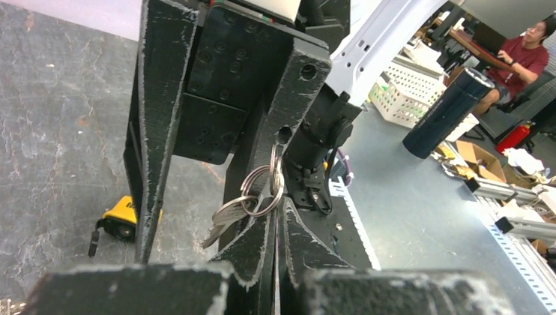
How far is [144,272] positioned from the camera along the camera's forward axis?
0.03m

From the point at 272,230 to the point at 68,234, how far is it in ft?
0.96

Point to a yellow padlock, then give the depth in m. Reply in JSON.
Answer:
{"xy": [120, 218], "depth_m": 0.315}

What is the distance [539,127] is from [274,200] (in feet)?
15.06

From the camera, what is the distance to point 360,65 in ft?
1.36

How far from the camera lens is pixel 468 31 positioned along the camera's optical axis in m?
3.28

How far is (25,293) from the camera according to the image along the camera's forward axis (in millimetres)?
264

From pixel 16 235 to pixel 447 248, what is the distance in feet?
1.93

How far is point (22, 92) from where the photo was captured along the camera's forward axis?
0.41 meters

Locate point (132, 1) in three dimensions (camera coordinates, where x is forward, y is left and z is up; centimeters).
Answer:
(65.4, 29.2, 31.3)

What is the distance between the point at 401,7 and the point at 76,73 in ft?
1.50

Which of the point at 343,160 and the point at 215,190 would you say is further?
the point at 343,160

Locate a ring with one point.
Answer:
(262,187)

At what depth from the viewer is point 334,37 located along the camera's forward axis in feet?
0.88

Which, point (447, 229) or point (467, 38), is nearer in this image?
point (447, 229)

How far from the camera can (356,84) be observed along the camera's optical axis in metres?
0.42

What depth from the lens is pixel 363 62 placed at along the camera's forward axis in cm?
41.1

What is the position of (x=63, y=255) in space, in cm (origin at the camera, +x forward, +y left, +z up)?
(29.6, 19.7, -9.0)
